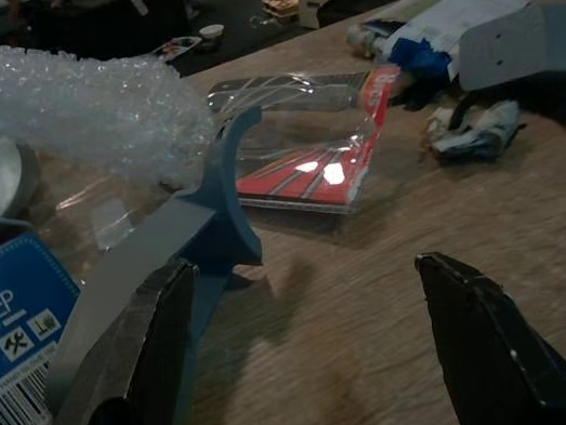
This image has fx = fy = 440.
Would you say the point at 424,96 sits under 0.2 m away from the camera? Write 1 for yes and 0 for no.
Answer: 0
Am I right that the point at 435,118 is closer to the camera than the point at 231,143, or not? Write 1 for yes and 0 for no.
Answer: 0
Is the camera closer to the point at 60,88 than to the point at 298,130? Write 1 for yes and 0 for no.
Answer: 1
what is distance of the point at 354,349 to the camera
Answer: 0.161 m
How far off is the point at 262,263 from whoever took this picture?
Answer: 0.182 m
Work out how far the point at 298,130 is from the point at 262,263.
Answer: 0.091 m
